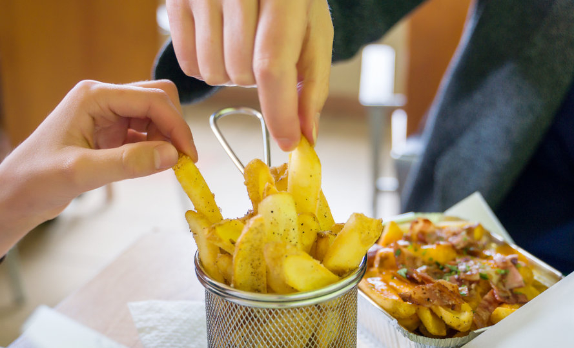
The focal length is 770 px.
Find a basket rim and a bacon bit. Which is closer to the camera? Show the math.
Basket rim: pixel (280, 297), depth ≈ 39.6 cm
Bacon bit: pixel (434, 295), depth ≈ 48.6 cm
Depths: 39.6 < 48.6
Answer: basket rim
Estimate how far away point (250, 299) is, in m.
0.398
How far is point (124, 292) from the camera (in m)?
0.578
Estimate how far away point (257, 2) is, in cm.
40.5
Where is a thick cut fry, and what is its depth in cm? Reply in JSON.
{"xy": [304, 177], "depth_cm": 43.3}
